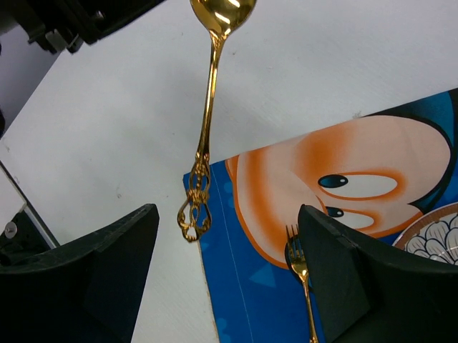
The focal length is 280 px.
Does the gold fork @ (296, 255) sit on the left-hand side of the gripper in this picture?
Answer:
No.
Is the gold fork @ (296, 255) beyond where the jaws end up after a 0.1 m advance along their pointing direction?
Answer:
No.
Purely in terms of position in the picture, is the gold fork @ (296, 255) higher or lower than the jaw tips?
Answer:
Lower.
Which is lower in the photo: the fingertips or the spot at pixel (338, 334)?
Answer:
The spot at pixel (338, 334).
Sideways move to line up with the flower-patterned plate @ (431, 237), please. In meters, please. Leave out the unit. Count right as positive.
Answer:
0.212
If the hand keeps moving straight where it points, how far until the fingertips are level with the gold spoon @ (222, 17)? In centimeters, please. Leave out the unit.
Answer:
9.3
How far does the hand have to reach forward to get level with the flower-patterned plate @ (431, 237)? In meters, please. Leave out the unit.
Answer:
0.056
